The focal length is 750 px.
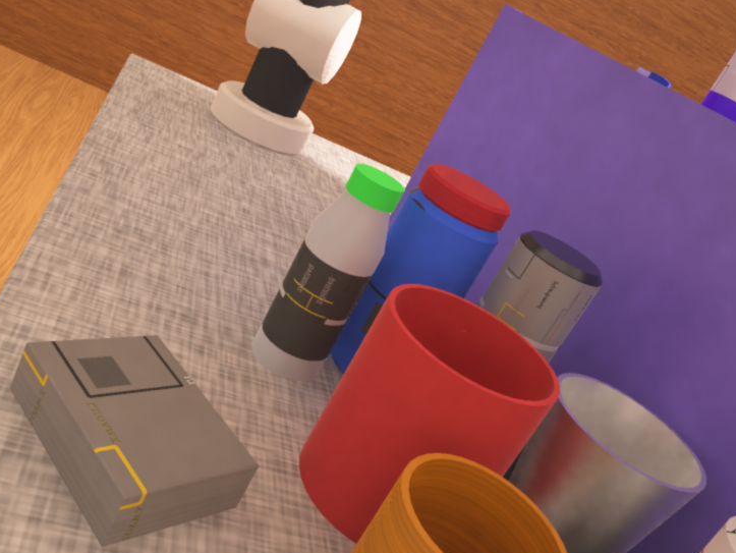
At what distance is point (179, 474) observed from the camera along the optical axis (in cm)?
28.8

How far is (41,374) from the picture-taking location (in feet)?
1.00

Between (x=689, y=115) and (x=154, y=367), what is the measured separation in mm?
338

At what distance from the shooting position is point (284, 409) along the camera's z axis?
40.3cm

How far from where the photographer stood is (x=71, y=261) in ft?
1.41

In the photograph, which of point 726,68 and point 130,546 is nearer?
point 130,546

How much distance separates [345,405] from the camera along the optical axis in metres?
0.34

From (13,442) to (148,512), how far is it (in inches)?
2.53

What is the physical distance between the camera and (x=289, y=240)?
0.61m

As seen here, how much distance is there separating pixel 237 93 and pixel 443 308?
19.43 inches

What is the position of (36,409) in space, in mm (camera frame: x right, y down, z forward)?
(-134, 54, 307)

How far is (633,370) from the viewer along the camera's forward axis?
44.1 cm

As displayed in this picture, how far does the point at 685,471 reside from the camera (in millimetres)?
387

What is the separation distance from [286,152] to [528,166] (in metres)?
0.33

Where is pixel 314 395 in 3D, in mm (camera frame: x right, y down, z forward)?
(-31, 68, 429)

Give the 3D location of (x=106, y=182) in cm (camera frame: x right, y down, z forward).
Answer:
(-18.8, -6.7, 54.1)

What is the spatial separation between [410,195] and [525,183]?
0.492 feet

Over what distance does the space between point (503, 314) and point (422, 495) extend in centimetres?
14.3

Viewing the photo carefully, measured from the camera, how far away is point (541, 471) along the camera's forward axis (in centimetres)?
37.3
